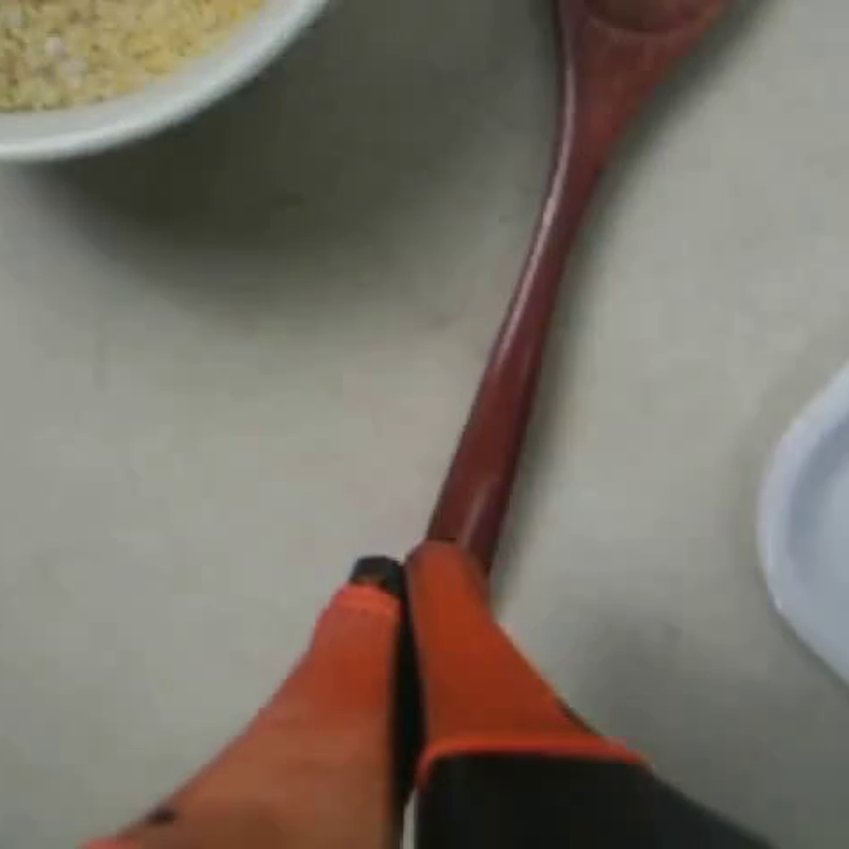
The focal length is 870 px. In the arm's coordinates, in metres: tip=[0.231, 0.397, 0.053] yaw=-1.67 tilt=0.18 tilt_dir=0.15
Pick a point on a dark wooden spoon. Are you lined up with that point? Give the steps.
Dark wooden spoon: at (621, 45)
Going straight down, the gripper lands at: (413, 492)
Offset right in the picture: about 0.035 m
Offset up in the picture: about 0.089 m
Picture right, in the arm's axes = (cos(yaw), sin(yaw)) = (cos(-1.67), sin(-1.67)) = (-0.099, -0.995)
Picture up, in the arm's axes = (-sin(yaw), cos(yaw)) = (0.995, -0.099)
Move = offset right * picture right + offset up * picture up = 0.035 * (-0.099, -0.995) + 0.089 * (0.995, -0.099) = (0.085, -0.044) m
Target = tip + move = (0.231, 0.397) + (0.085, -0.044) = (0.316, 0.353) m
Distance to move = sqrt(0.085^2 + (-0.044)^2) = 0.096 m
Lined up (within 0.02 m)? 0.096 >= 0.02, so no
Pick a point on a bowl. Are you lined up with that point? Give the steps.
Bowl: at (59, 133)
Going straight down, the gripper lands at: (413, 492)
Offset right in the picture: about -0.051 m
Offset up in the picture: about 0.066 m
Picture right, in the arm's axes = (cos(yaw), sin(yaw)) = (cos(-1.67), sin(-1.67)) = (-0.099, -0.995)
Picture up, in the arm's axes = (-sin(yaw), cos(yaw)) = (0.995, -0.099)
Move = offset right * picture right + offset up * picture up = -0.051 * (-0.099, -0.995) + 0.066 * (0.995, -0.099) = (0.071, 0.044) m
Target = tip + move = (0.231, 0.397) + (0.071, 0.044) = (0.302, 0.441) m
Distance to move = sqrt(0.071^2 + 0.044^2) = 0.084 m
Lined up (within 0.02 m)? 0.084 >= 0.02, so no
